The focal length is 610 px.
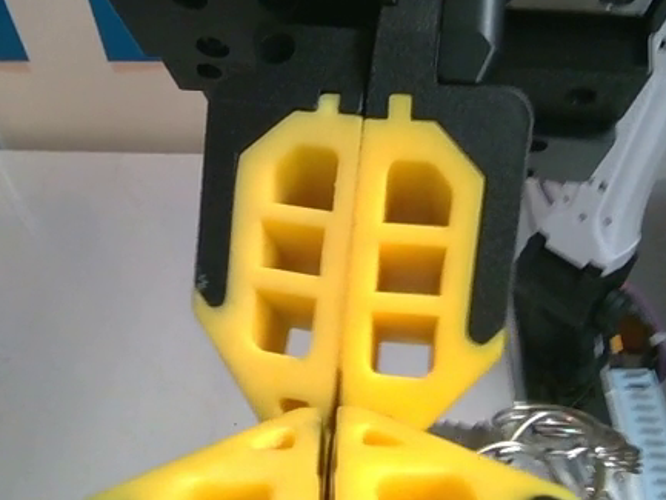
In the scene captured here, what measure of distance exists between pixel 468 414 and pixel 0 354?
468mm

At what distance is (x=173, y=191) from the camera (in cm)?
77.9

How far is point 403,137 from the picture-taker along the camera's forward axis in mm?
93

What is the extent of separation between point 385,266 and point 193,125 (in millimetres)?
782

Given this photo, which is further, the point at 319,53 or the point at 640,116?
the point at 640,116

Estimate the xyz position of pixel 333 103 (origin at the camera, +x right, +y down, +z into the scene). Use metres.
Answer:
(0.000, -0.024, 0.096)

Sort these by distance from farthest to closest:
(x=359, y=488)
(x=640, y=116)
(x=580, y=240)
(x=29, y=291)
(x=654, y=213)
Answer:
(x=654, y=213) → (x=29, y=291) → (x=580, y=240) → (x=640, y=116) → (x=359, y=488)

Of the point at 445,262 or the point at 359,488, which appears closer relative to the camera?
the point at 359,488

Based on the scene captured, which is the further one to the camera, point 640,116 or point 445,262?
point 640,116

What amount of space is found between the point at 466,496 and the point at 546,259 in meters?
0.451

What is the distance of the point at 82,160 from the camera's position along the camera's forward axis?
836 millimetres

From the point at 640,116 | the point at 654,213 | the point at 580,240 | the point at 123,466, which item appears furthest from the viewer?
the point at 654,213

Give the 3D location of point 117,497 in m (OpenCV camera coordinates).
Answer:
(-0.024, 0.027, 0.067)

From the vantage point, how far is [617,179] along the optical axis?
436 millimetres

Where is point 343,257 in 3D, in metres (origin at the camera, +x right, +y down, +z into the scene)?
(0.002, 0.001, 0.096)

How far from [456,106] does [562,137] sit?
5.0cm

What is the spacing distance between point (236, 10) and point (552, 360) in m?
0.523

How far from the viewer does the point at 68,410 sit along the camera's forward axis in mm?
570

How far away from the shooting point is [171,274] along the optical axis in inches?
26.84

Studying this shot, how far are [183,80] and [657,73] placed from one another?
0.367 metres

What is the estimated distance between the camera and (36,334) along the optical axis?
0.632 m

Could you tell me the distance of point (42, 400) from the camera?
578mm

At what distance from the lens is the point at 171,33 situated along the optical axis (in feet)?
0.371
